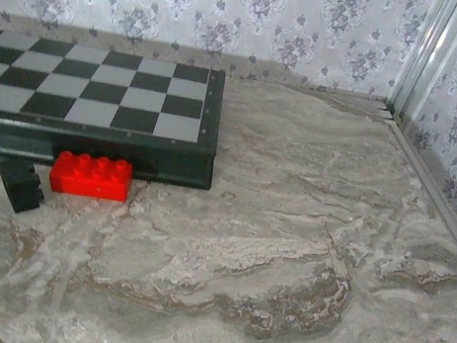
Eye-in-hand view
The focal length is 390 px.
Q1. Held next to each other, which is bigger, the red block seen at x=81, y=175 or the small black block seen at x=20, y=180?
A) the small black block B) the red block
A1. B

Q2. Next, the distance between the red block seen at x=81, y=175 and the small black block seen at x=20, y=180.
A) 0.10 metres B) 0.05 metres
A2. B

